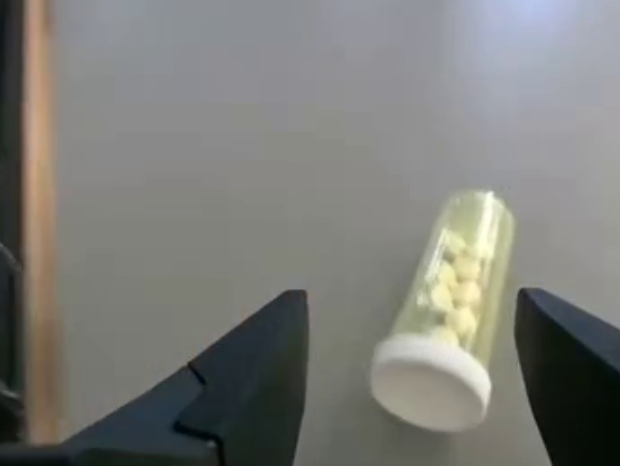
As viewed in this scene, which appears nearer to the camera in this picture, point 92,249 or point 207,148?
point 92,249

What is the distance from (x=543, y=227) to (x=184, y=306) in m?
0.113

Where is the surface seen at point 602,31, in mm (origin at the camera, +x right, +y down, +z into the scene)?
(143, -98, 268)

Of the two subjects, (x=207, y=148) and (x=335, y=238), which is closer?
(x=335, y=238)

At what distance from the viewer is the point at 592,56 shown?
0.253 m

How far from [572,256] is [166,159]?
0.471 feet

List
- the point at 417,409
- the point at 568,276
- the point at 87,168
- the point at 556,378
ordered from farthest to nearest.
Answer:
the point at 87,168 > the point at 568,276 > the point at 417,409 > the point at 556,378

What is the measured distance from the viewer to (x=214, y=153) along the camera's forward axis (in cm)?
21.8

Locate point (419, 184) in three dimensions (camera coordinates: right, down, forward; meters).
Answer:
(0.038, -0.017, 0.199)

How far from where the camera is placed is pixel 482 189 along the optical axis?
19.5 centimetres

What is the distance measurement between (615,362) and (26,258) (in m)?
0.170

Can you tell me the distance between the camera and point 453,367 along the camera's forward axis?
120 millimetres

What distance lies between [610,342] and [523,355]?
0.025m

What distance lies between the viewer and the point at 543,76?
243 mm

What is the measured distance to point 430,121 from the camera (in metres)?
0.224

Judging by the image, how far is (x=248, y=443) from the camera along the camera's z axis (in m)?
0.067

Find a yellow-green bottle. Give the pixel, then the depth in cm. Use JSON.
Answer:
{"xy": [448, 313], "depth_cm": 13.2}

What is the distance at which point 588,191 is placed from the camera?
0.627 feet
